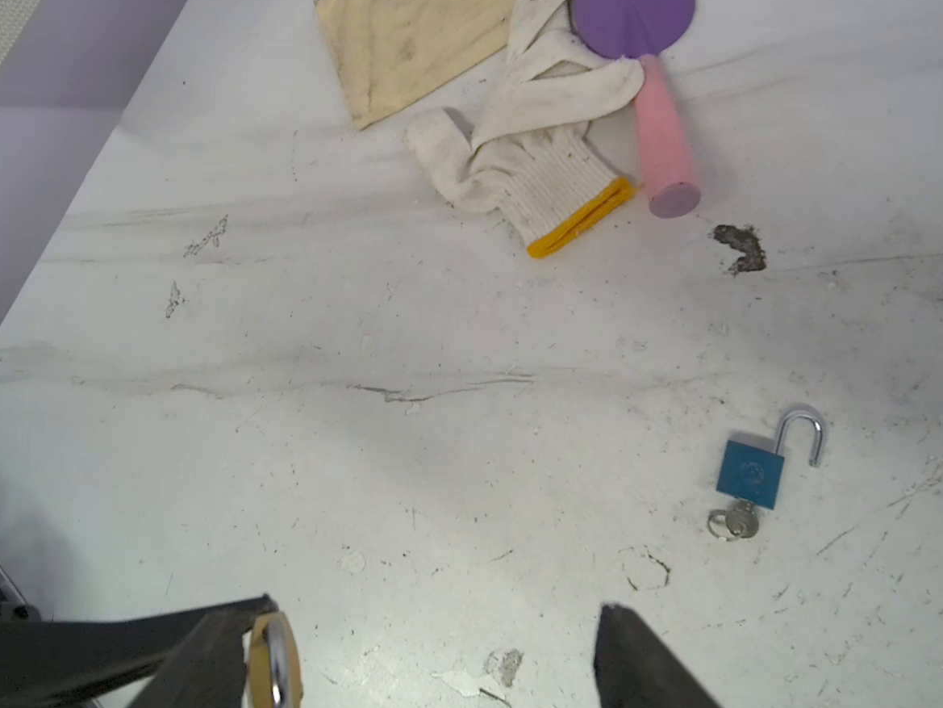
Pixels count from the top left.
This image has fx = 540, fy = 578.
from the camera's view, the key near (734, 522) is, relative to the white glove near (536, 151), on the right.
Vertical direction of the white glove near (536, 151) from the key near (734, 522) in the frame: up
between the blue padlock near (750, 474) and the yellow glove near (419, 18), the one closer to the fingertips is the blue padlock.
